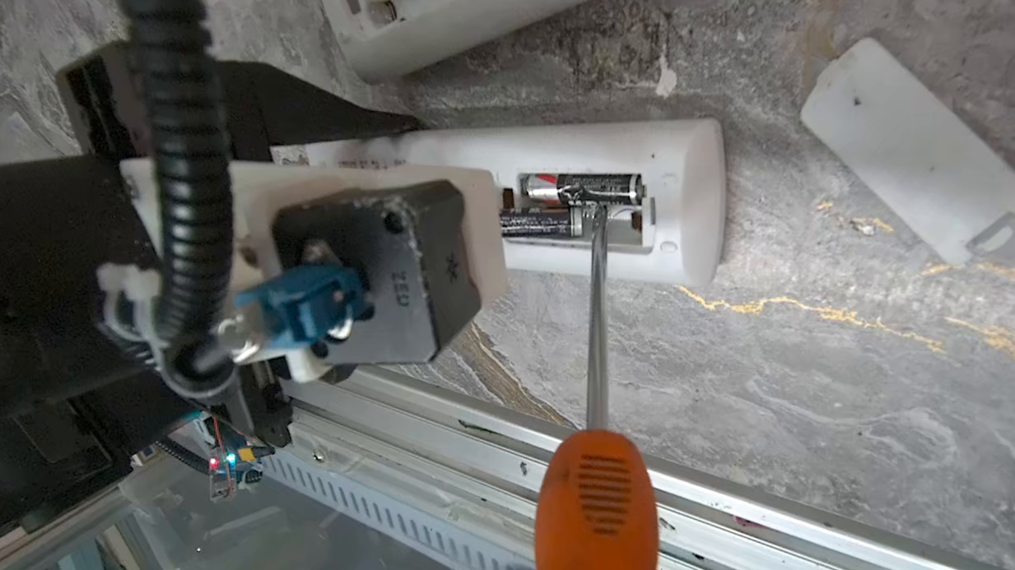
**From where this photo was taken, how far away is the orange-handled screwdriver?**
~8.9 cm

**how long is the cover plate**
~6.2 cm

